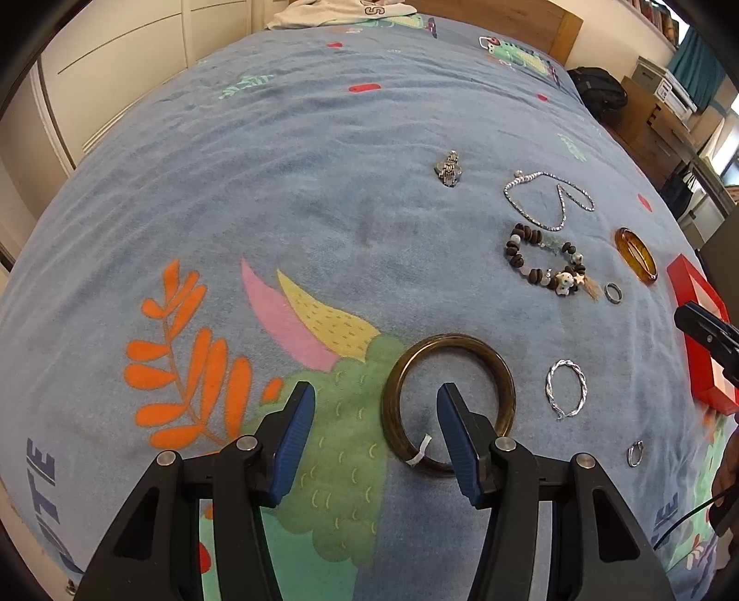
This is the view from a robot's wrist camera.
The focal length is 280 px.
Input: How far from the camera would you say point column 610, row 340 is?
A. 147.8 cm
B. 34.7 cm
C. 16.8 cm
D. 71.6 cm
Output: C.
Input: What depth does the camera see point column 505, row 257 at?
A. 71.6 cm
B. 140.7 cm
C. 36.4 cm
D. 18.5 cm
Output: D.
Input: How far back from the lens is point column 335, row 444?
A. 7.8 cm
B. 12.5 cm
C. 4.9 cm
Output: B.
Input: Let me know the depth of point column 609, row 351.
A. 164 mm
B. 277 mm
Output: A.
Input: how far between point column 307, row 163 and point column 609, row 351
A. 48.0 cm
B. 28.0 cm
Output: B.
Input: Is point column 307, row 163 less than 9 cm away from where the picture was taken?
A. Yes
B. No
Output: B.
